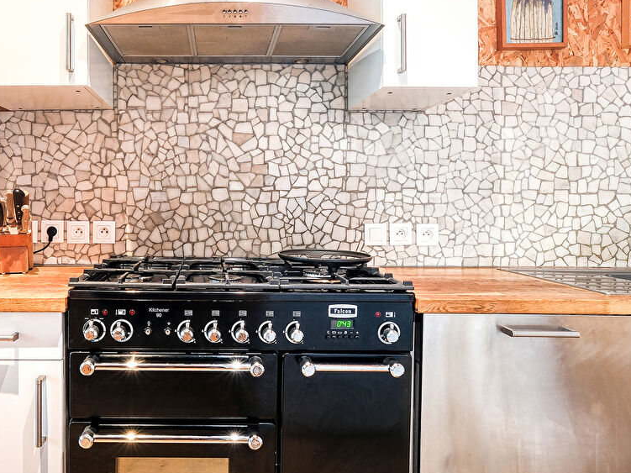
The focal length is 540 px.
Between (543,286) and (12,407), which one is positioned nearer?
(12,407)

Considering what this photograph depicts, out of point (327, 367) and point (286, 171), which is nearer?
point (327, 367)

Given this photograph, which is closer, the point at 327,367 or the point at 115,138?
the point at 327,367

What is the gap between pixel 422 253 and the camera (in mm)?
2562

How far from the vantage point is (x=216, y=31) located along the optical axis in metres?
1.91

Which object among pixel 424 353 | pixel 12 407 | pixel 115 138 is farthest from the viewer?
pixel 115 138

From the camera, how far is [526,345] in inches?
73.9

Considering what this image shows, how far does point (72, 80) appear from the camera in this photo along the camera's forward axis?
5.77ft

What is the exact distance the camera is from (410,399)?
1798mm

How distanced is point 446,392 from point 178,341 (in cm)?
85

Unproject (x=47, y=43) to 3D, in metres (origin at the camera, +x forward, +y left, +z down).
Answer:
(1.72, 0.95, -0.69)

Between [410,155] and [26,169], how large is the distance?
1.71 m

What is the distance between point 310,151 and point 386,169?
1.15ft

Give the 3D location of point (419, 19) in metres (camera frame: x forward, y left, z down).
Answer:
(1.97, -0.36, -0.78)

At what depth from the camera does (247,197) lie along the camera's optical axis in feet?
7.81

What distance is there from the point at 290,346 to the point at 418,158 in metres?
1.19

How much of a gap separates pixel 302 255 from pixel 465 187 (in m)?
0.89

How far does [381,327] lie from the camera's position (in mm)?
1758

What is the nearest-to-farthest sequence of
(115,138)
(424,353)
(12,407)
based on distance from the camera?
1. (12,407)
2. (424,353)
3. (115,138)

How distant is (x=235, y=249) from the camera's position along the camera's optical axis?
2.39 m

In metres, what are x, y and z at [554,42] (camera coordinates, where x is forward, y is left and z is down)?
(2.55, -1.02, -0.86)

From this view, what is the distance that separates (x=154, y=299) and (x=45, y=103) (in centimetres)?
109

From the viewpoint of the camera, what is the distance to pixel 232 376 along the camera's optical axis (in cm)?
167
